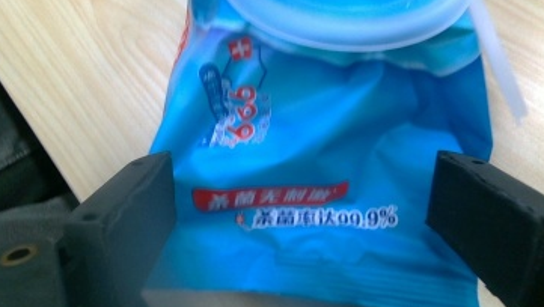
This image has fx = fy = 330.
[request] What's the range from the camera to point (131, 21) in mm? Roughly is fine.
[reply] 199mm
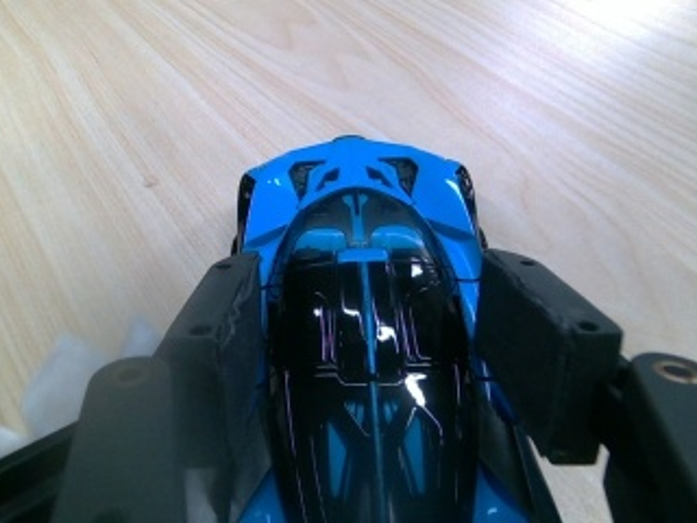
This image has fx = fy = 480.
[request] What's the range from the camera to point (57, 288) in mm? Roughly is fine.
[reply] 145mm
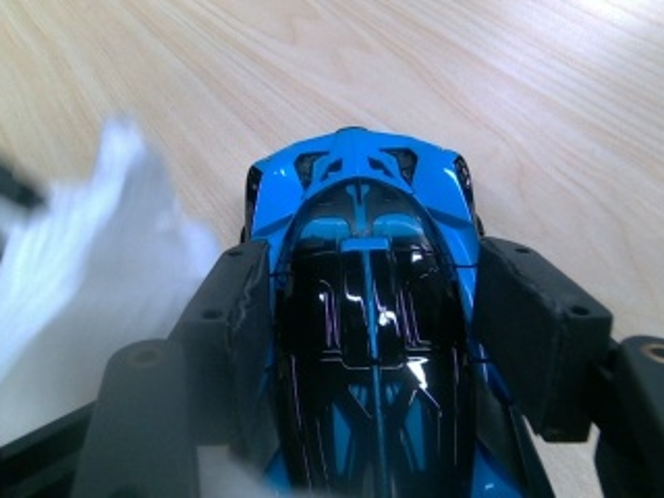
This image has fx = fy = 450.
[request] What's the range from the camera to point (247, 428) in mm? Roughly is fine.
[reply] 74mm
